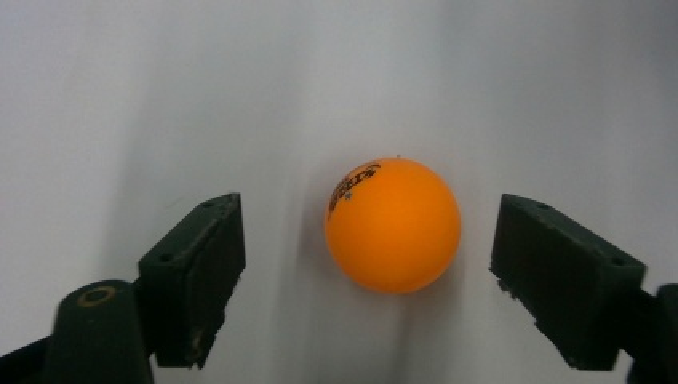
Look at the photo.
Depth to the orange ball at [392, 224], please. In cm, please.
about 8.9 centimetres
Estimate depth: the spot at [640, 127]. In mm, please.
about 128 millimetres
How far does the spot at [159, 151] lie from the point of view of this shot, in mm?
about 139 millimetres
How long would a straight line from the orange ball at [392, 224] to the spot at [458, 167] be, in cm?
about 5.4 centimetres
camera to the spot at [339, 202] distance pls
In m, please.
about 0.096 metres
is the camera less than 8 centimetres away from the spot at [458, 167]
no
